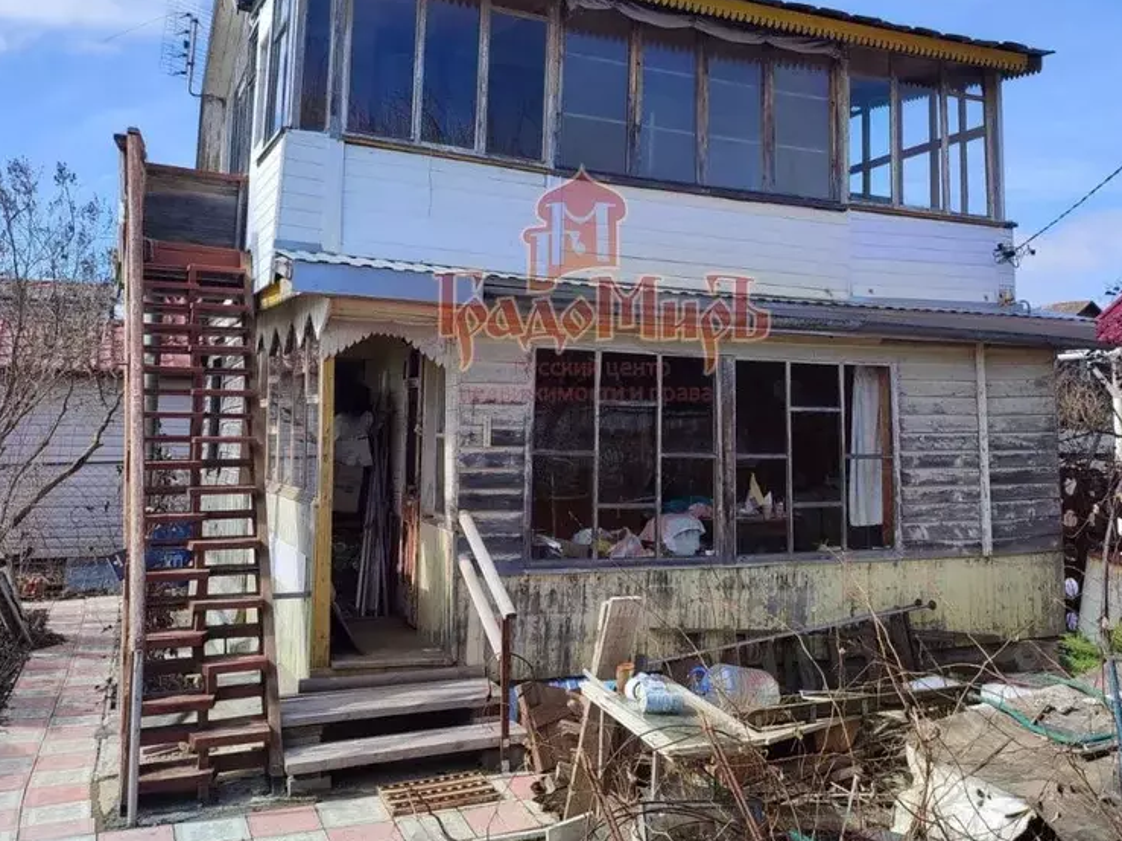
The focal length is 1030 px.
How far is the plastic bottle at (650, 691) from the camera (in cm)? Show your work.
Endpoints: (624, 689), (682, 700)
Physical size ≈ 29.1 cm
Apparent size = √((682 - 624)² + (700 - 689)²) = 59 px
Depth = focal length · physical size / apparent size = 1030 · 29.1 / 59 = 508.0 cm
